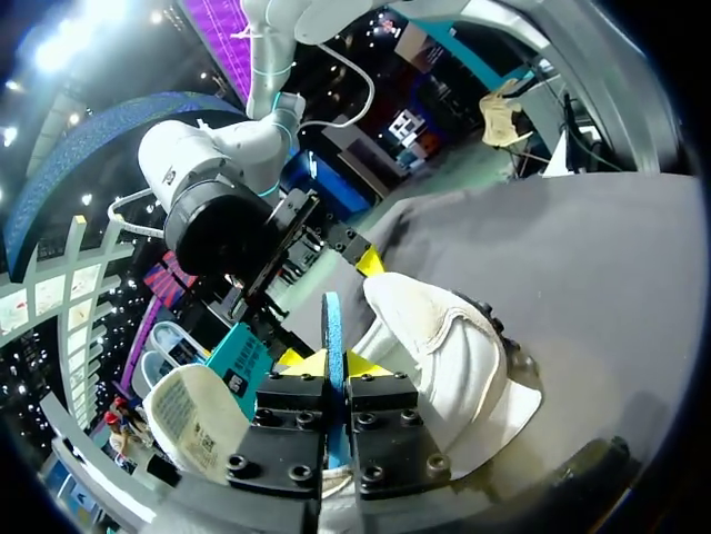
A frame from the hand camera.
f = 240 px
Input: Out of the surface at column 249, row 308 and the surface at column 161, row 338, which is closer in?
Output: surface at column 249, row 308
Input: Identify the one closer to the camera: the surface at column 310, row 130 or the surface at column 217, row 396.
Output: surface at column 217, row 396
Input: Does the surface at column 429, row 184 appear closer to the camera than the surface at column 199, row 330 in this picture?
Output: yep
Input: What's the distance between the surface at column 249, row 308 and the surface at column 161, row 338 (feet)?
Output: 19.6
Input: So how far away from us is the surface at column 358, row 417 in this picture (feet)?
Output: 0.2
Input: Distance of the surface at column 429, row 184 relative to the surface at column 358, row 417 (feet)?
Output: 13.7
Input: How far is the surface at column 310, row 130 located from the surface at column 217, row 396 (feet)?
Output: 22.0
